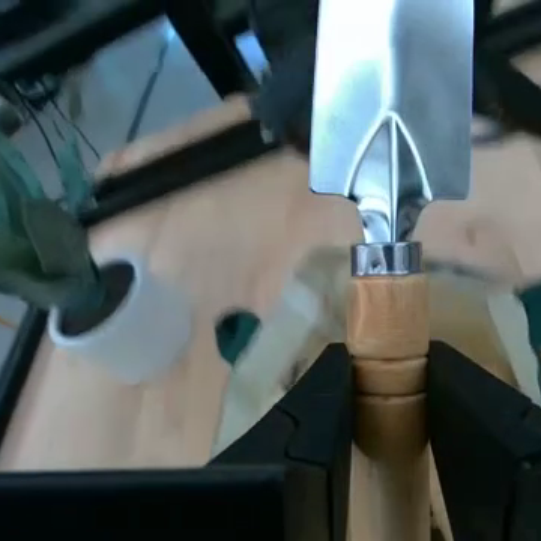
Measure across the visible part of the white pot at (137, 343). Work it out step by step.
Real size ~ 8.2 cm
Edges: (94, 362), (155, 279)
Size in pixels = sqrt((155 - 94)**2 + (362 - 279)**2) = 103 px
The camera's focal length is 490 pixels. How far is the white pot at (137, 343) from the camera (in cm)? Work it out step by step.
Distance from the camera = focal length * real size / size in pixels = 490 * 8.2 / 103 = 39.0 cm
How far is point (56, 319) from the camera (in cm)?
40.4
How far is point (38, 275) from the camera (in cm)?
32.9
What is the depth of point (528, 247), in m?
0.361
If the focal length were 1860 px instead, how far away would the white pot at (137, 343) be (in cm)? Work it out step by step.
Distance from the camera = focal length * real size / size in pixels = 1860 * 8.2 / 103 = 148.1 cm
